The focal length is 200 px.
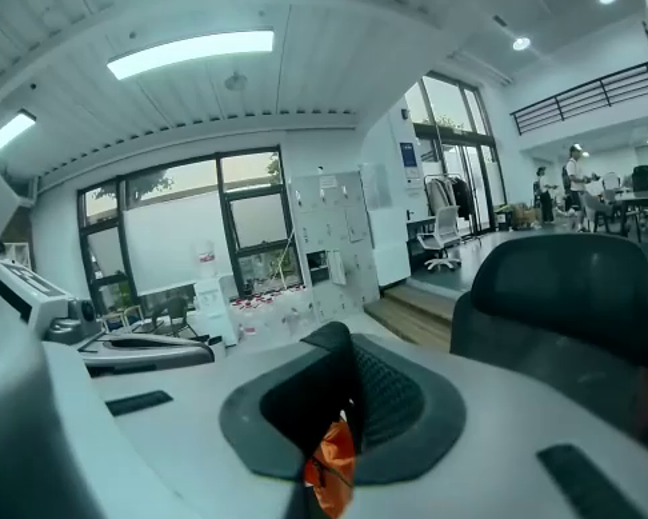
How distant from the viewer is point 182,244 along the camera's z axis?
2.772 meters

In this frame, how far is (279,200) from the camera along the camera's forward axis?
10.048 feet

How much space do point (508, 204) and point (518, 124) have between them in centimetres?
279.4

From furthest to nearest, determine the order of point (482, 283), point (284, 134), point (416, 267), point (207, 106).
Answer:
point (416, 267)
point (284, 134)
point (207, 106)
point (482, 283)

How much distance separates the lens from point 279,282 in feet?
10.568

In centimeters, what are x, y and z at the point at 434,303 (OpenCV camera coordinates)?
(118.0, 50.3, 199.2)

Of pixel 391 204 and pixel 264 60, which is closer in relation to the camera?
pixel 264 60

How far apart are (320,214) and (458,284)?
1.860 m

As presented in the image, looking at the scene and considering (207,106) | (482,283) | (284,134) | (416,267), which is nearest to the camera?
(482,283)

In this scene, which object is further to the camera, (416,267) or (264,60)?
(416,267)

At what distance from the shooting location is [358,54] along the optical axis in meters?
1.433

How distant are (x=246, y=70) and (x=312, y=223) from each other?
1.870 m

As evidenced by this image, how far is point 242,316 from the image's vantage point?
2355mm

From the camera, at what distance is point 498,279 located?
1.040ft

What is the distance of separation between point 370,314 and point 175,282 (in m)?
2.900

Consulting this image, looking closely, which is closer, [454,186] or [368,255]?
[368,255]

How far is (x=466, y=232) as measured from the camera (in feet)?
12.896

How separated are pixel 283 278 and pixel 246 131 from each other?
226.4cm

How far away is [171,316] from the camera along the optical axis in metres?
2.423

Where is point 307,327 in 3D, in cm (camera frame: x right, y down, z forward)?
(-21.9, 86.7, 254.4)

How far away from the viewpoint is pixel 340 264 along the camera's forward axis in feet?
7.815

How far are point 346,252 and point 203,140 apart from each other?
8.705 feet

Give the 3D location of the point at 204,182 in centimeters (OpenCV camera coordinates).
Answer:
(-183.9, -112.3, 273.0)
